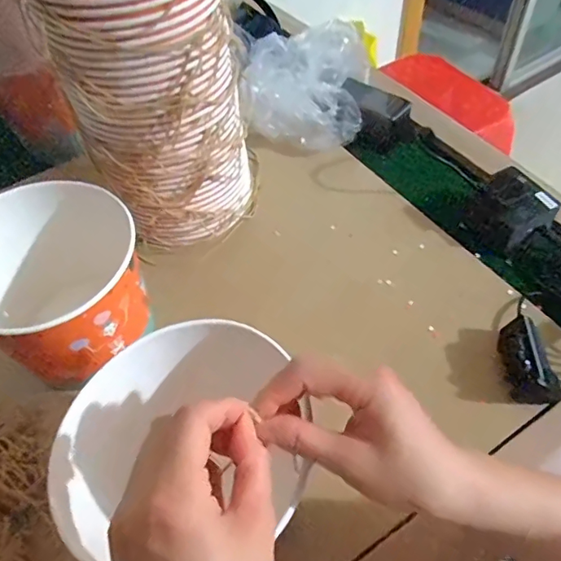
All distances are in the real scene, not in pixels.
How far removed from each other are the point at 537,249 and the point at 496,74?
197.2 centimetres

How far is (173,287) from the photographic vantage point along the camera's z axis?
530mm

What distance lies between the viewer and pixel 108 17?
0.38 metres

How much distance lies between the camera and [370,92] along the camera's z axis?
2.143ft

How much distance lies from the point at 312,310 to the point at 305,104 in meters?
0.28

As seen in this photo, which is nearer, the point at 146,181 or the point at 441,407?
the point at 441,407

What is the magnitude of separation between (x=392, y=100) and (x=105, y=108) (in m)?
0.37

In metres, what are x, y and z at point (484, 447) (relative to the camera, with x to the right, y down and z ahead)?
(0.176, 0.145, 0.435)

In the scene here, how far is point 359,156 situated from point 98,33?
363 millimetres

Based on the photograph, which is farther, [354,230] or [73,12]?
[354,230]

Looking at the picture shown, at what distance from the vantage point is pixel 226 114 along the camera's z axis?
0.50 meters

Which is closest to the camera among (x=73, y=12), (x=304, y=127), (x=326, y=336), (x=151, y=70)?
(x=73, y=12)

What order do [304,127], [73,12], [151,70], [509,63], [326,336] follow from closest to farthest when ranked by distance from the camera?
[73,12]
[151,70]
[326,336]
[304,127]
[509,63]

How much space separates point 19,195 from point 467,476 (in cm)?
41.8

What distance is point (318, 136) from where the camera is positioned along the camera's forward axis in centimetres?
64.8

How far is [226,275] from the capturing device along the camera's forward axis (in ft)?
1.81

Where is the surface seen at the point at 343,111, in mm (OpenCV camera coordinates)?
(79, -213, 633)

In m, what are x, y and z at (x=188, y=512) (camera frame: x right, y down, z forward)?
(-0.035, 0.089, 0.193)

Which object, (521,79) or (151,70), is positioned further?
(521,79)

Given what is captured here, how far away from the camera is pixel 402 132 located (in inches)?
24.57

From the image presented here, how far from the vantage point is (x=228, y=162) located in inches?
20.54

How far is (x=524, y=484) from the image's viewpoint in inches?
10.92

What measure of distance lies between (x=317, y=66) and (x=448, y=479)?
0.54 metres
